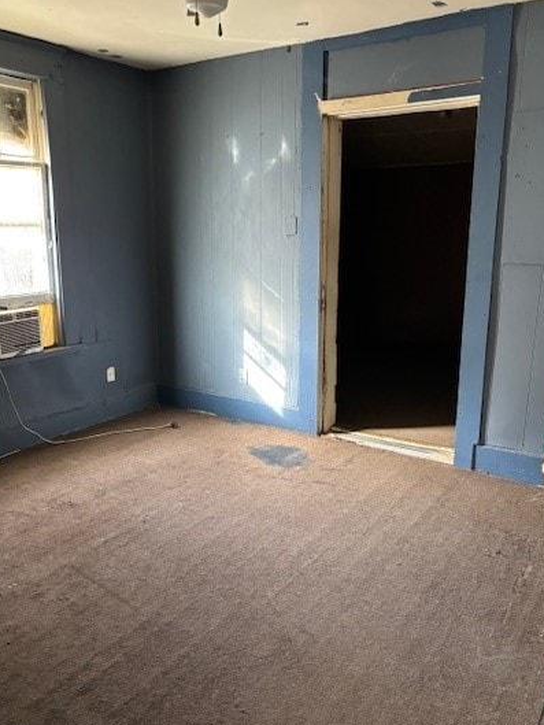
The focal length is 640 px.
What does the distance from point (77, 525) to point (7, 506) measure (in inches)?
18.8

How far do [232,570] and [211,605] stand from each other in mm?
254

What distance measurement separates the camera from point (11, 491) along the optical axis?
3.44 meters

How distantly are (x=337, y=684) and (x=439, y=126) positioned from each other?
16.6 ft

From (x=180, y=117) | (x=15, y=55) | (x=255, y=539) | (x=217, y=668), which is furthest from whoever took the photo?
(x=180, y=117)

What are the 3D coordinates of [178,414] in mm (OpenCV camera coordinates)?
(-718, 403, 4891)

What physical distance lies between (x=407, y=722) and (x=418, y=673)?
0.75 feet

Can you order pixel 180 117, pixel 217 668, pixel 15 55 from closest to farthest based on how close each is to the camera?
pixel 217 668 < pixel 15 55 < pixel 180 117

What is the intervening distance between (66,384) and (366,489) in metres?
2.18

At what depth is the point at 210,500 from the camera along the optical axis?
11.0 feet

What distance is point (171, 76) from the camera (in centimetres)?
464

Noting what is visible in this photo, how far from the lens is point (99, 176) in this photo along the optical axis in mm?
4446

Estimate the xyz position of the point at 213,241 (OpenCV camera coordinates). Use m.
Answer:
(-0.43, -0.87, 4.66)

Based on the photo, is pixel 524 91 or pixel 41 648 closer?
pixel 41 648

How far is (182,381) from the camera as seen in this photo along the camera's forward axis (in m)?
5.02

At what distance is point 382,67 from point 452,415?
238cm

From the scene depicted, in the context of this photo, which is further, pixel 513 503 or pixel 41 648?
pixel 513 503

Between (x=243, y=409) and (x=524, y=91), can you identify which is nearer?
(x=524, y=91)

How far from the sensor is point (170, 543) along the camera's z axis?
2884 millimetres

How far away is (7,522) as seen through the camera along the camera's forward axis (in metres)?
3.07

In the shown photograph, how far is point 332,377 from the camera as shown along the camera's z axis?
441 centimetres

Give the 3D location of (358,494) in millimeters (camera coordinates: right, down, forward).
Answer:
(465, 711, 3442)

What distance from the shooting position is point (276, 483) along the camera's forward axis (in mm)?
3585
